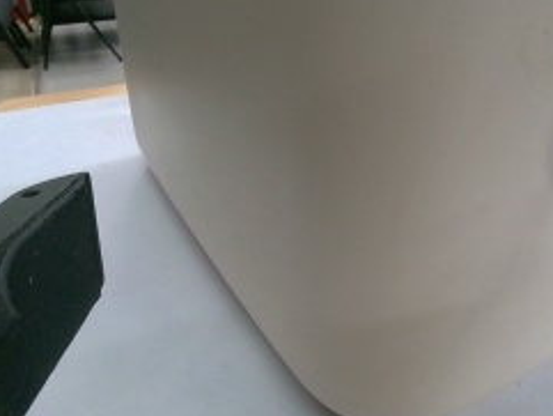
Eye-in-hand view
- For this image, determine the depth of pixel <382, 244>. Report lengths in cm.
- 12.0 centimeters
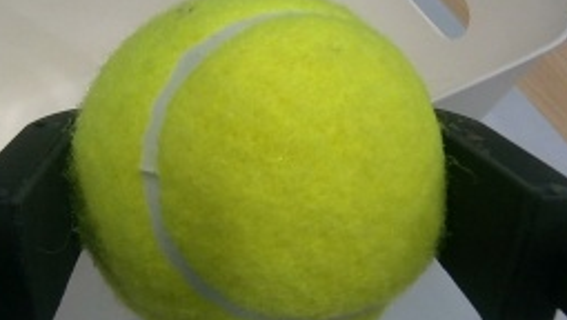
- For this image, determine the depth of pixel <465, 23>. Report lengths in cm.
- 43.1 centimeters
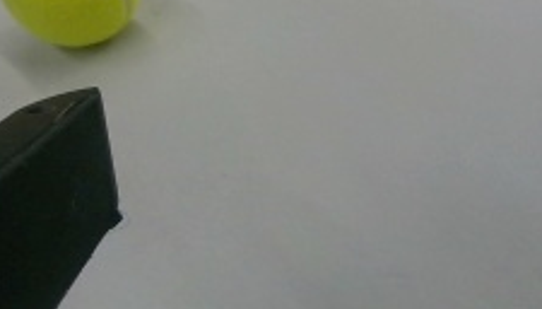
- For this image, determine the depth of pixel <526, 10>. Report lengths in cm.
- 30.0 centimeters
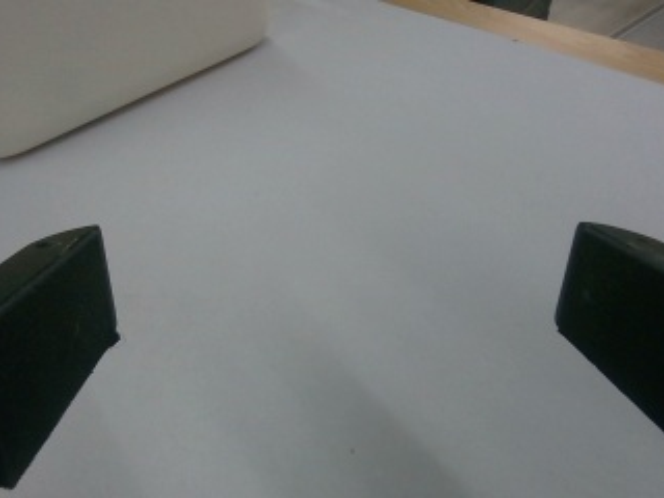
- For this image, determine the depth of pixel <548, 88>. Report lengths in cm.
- 30.2 centimeters
